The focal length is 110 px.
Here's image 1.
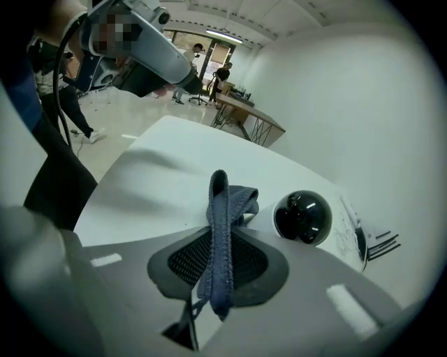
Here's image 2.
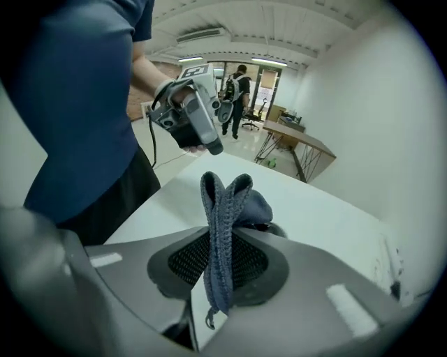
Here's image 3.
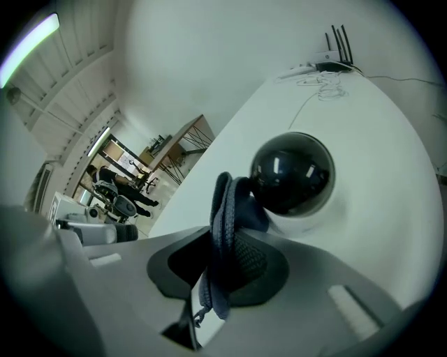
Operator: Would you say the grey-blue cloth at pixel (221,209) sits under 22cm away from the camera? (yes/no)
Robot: Yes
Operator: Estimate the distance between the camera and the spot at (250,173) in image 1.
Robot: 27.5cm
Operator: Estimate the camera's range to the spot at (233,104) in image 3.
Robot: 103.2cm
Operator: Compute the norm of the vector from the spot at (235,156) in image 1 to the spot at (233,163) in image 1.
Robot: 3.4cm
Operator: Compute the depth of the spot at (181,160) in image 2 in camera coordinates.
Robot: 168.7cm
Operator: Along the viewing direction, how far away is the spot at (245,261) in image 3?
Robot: 7.0cm
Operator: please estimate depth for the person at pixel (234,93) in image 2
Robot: 178.4cm
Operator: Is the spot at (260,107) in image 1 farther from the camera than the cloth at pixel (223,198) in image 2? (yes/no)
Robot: Yes
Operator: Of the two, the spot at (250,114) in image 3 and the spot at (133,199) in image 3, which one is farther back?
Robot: The spot at (133,199) in image 3
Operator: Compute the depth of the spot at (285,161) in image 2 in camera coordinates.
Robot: 210.2cm
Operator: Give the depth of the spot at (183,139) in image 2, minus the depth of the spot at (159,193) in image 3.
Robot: -235.2cm
